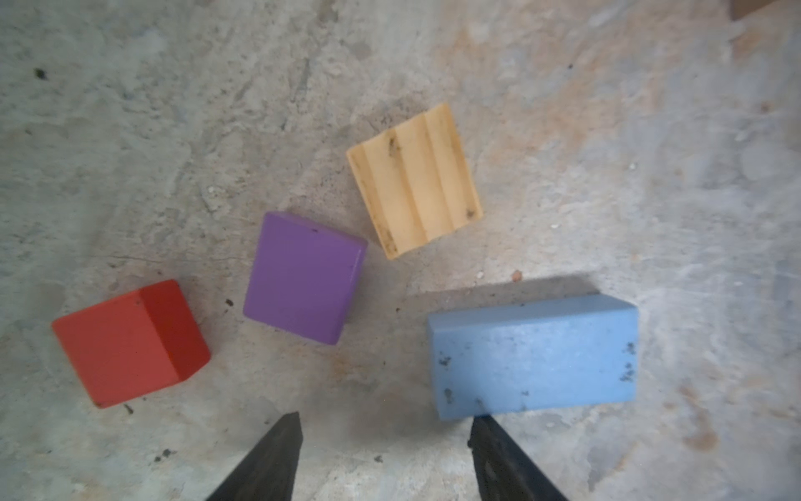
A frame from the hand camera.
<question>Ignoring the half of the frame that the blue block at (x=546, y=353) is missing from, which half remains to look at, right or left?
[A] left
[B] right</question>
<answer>B</answer>
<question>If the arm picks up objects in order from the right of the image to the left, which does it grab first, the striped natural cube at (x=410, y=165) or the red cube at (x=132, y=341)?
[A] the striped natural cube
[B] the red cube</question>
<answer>A</answer>
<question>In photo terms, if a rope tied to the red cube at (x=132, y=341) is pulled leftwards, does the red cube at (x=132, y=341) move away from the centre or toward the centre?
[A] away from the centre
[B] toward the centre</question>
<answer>A</answer>
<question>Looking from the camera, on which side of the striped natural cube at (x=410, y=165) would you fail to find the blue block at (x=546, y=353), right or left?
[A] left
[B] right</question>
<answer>A</answer>
